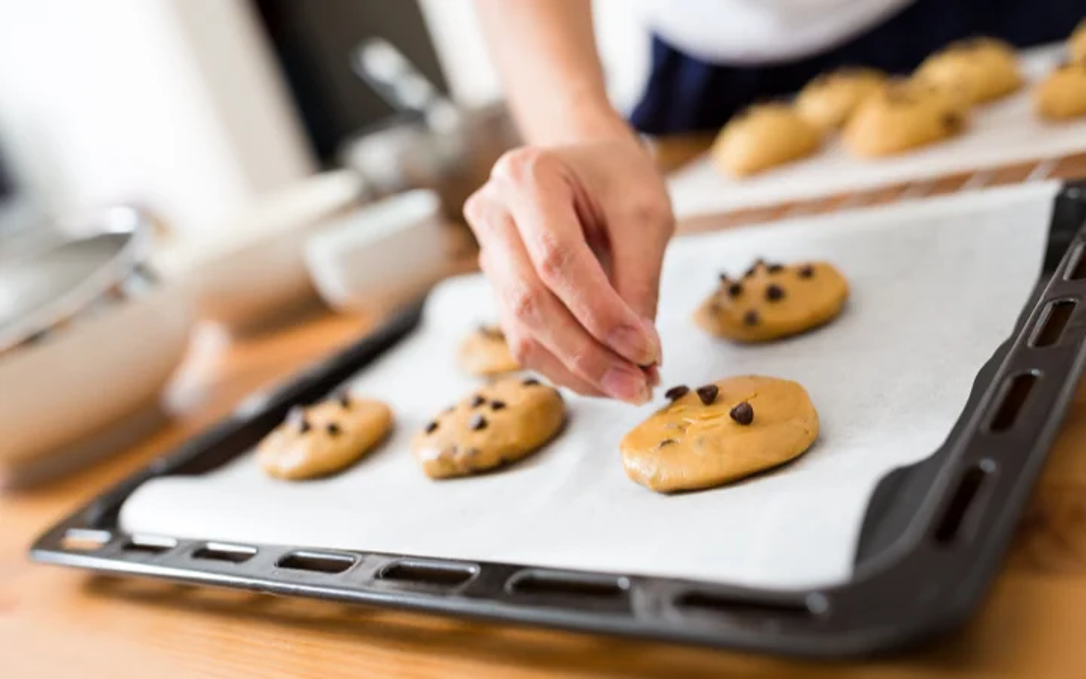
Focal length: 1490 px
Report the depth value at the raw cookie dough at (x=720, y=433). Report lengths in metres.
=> 0.487 metres
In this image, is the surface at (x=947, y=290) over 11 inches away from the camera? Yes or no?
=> Yes
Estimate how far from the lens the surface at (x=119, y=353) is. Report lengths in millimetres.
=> 706 millimetres
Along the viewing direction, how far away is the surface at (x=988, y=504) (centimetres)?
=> 38.4 centimetres
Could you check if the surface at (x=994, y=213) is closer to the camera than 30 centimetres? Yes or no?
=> No
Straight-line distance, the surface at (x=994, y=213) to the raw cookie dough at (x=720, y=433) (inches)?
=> 6.6 inches
